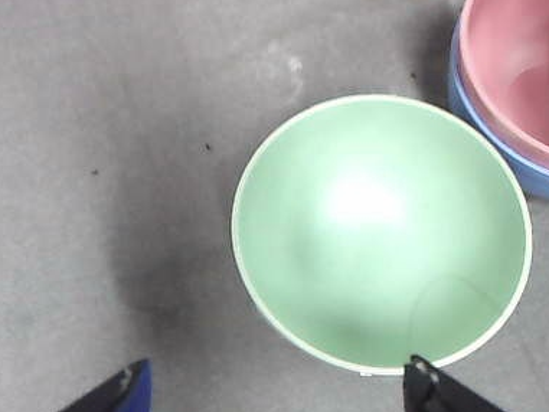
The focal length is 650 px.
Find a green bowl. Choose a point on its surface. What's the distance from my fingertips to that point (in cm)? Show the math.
Where the fingertips would meet: at (278, 379), depth ≈ 13.3 cm
Green bowl: at (381, 224), depth ≈ 39.5 cm
Ahead = object depth − fingertip depth = 39.5 − 13.3 = 26.2 cm
Right of the fingertips ≈ 6.2 cm
Down from the fingertips ≈ -4.1 cm
Total distance = √(ahead² + right² + down²) = √(26.2² + 6.2² + (-4.1)²) = 27.2 cm
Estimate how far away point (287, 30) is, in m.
0.45
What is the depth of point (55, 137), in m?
0.43
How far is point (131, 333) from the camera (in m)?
0.39
